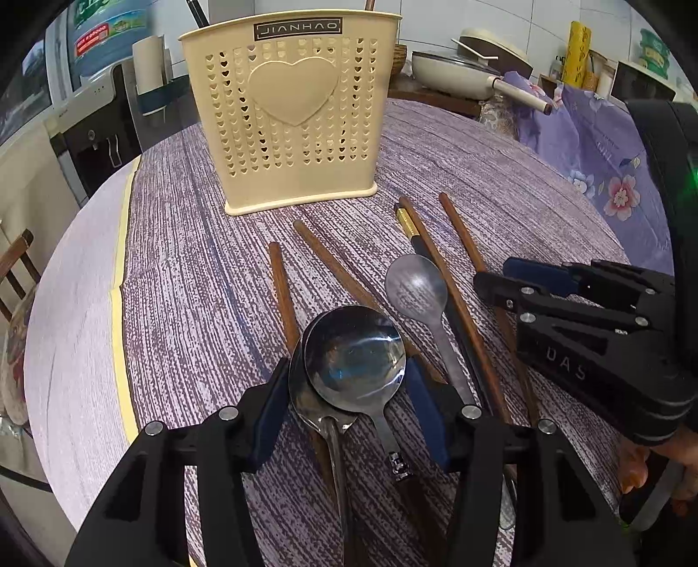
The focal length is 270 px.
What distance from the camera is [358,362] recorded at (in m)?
0.114

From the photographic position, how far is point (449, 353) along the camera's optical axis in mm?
133

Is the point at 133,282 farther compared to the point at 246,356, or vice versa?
the point at 133,282

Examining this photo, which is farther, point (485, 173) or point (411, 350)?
point (485, 173)

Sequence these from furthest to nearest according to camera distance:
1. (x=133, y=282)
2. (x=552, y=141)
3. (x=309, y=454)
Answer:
(x=552, y=141), (x=133, y=282), (x=309, y=454)

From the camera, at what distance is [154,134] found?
513 mm

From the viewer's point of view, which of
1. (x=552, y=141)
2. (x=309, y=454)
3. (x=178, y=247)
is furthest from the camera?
(x=552, y=141)

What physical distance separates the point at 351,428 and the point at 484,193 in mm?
247

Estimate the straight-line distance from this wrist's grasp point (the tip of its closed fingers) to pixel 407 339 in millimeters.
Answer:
33

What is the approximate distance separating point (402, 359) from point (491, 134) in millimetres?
473

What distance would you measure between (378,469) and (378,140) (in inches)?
8.31

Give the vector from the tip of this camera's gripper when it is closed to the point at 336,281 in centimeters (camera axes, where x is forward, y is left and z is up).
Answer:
(3.1, 0.8, 4.1)

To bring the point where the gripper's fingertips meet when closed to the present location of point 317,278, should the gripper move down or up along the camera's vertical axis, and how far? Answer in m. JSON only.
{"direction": "up", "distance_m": 0.044}

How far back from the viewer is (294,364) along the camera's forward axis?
11.5 cm

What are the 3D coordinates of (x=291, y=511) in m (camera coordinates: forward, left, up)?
(0.085, 0.026, -0.095)

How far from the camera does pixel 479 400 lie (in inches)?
4.64

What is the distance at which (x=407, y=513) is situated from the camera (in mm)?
86

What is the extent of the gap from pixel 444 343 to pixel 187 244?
0.637 ft

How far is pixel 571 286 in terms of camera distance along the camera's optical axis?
0.116 metres

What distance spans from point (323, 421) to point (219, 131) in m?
0.186

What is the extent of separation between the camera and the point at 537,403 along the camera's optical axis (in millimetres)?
114

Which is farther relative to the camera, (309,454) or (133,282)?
(133,282)

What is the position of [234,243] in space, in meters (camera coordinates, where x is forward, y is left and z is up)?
(0.181, 0.085, 0.036)

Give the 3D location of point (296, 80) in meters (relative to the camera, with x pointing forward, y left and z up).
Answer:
(0.126, 0.033, 0.134)

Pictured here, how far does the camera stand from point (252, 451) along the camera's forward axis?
0.204 feet

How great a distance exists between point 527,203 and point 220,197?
1.037 feet

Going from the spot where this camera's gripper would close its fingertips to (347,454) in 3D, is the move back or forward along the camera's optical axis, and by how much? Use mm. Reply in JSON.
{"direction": "back", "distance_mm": 27}
